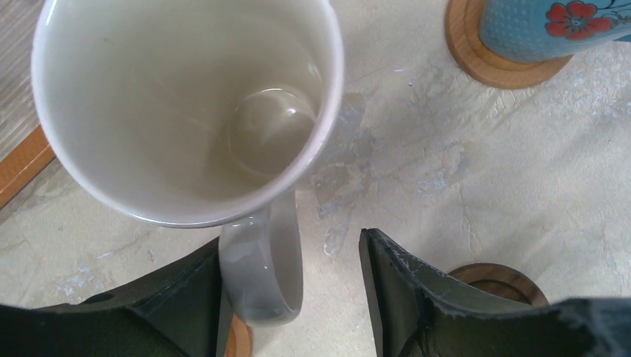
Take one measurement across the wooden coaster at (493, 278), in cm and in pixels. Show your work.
True size ≈ 5.7 cm
Edge pixels: (462, 266), (545, 297)
Size in pixels = √((545 − 462)² + (297 − 266)²) = 89 px
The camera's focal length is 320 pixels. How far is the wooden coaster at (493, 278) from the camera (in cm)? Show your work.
Depth = focal length × true size / size in pixels = 320 × 5.7 / 89 = 20.5 cm
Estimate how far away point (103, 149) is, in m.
0.109
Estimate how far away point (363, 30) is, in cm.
22.4
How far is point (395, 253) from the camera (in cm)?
10.7
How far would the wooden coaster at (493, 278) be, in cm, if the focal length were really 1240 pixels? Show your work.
Depth = focal length × true size / size in pixels = 1240 × 5.7 / 89 = 79.4 cm
